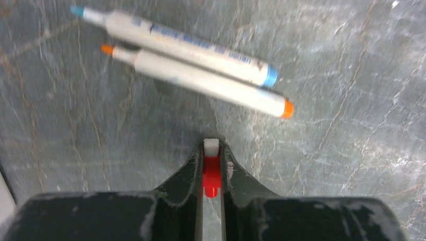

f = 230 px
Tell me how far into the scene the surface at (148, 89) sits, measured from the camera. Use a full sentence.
Seen from the camera, the surface at (148, 89) lies at a depth of 136 millimeters.

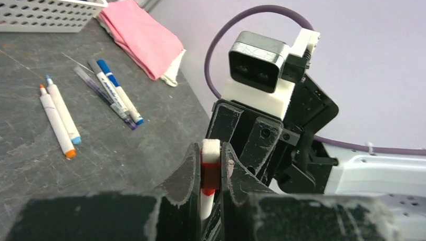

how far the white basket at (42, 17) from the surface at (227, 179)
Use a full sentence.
The white basket at (42, 17) and the surface at (227, 179) are 393 millimeters apart.

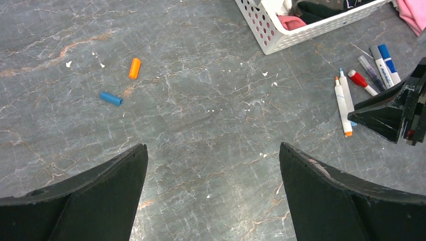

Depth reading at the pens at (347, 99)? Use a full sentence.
The distance from the camera to the pens at (347, 99) is 410 millimeters.

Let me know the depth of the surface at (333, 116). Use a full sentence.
Along the camera's viewing axis, the surface at (333, 116) is 407 millimeters out.

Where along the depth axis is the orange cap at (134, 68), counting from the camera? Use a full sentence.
The image puts the orange cap at (134, 68) at a depth of 350 millimeters.

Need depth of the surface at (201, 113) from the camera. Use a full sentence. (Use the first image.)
Measured from the camera, the surface at (201, 113) is 142 millimeters away.

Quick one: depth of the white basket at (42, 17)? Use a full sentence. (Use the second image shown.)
The range from the camera to the white basket at (42, 17) is 331 millimeters.

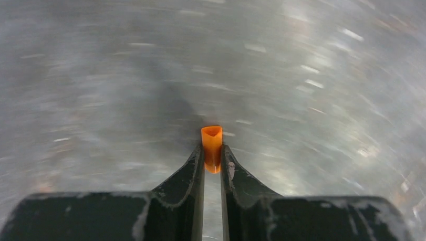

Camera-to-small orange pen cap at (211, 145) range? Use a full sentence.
The depth of the small orange pen cap at (211, 145) is 142 millimeters.

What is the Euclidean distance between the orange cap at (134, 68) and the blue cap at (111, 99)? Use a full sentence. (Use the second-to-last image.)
The Euclidean distance from the orange cap at (134, 68) to the blue cap at (111, 99) measures 59 millimeters.

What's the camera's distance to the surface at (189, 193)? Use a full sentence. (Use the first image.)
The estimated depth of the surface at (189, 193) from the camera is 72 millimeters.

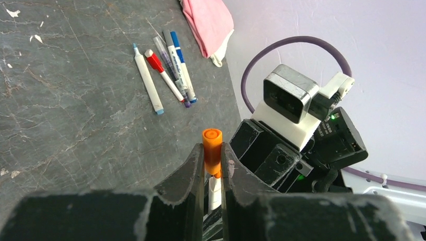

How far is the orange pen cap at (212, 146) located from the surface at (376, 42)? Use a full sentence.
The distance separating the orange pen cap at (212, 146) and the surface at (376, 42) is roughly 707 millimeters.

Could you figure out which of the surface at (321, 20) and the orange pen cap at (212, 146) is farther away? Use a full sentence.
Seen from the camera, of the surface at (321, 20) and the orange pen cap at (212, 146) the further one is the surface at (321, 20).

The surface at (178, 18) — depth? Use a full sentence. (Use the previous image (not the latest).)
The estimated depth of the surface at (178, 18) from the camera is 110 millimeters.

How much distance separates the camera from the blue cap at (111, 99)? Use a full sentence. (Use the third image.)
The blue cap at (111, 99) is at a depth of 333 millimeters.

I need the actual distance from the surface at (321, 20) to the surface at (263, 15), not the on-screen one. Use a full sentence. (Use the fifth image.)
The distance from the surface at (321, 20) to the surface at (263, 15) is 174 millimeters.

